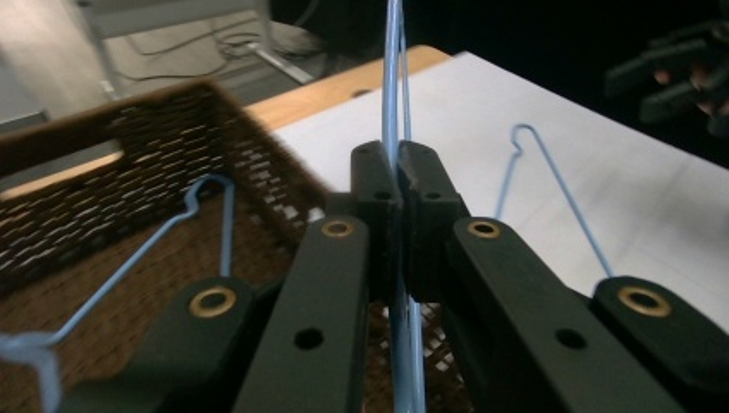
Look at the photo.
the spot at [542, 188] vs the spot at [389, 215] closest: The spot at [389, 215]
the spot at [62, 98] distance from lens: 155.6 centimetres
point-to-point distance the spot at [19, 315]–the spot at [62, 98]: 171.0 centimetres
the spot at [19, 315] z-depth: 28.2 centimetres
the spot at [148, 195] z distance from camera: 35.4 centimetres
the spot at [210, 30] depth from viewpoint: 224.3 centimetres
